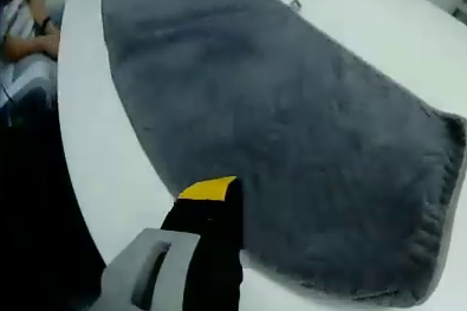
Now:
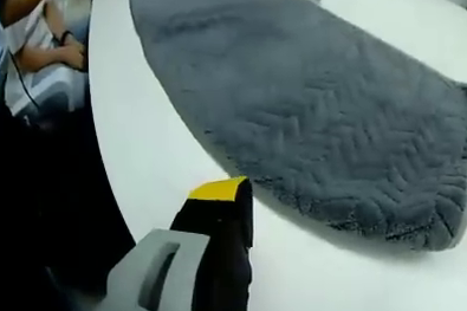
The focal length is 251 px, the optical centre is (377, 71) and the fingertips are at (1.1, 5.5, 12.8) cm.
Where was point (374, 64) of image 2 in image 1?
[351, 90]
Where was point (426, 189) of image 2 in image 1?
[397, 242]
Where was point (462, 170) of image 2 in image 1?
[438, 218]
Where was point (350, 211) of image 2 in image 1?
[317, 271]
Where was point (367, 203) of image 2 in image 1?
[334, 263]
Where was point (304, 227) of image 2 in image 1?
[276, 282]
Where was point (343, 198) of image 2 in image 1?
[310, 257]
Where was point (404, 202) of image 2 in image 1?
[373, 259]
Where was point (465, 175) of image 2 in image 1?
[440, 223]
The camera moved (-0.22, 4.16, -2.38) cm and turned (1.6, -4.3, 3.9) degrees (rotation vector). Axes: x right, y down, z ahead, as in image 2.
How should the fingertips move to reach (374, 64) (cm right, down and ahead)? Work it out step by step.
In image 1: (351, 90)
Lens distortion: small
Corrected for the turn = (351, 90) rotated by (-1.6, 4.3, -3.9) degrees = (371, 98)
Parallax in y = 98 - 64 = 34 px
Pixels from centre = 98 - 71 = 27 px
Depth = (focal length * move down - pixels from centre * move ahead) / parallax = (251 * 4.16 - 27 * (-2.38)) / 34 = (1044.16 - (-64.26)) / 34 = 1108.42 / 34 = 32.6 cm
Right of the camera = (x - centre x) * depth / focal length = (374 - 377) * 32.6 / 251 = -0.4 cm
Down from the camera = (y - centre y) * depth / focal length = (64 - 71) * 32.6 / 251 = -0.9 cm
From the fingertips = (right, down, depth) - fingertips = (-0.4, -0.9, 32.6) - (1.1, 5.5, 12.8) = (-1.5, -6.4, 19.8) cm
Between the fingers? no
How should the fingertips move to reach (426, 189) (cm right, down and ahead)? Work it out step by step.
In image 1: (397, 242)
Lens distortion: too large to triangulate
Depth ~ 17.1 cm
Right of the camera ~ 3.7 cm
Down from the camera ~ 8.9 cm
From the fingertips = (right, down, depth) - fingertips = (3.7, 8.9, 17.1) - (1.1, 5.5, 12.8) = (2.6, 3.4, 4.3) cm
Between the fingers? no
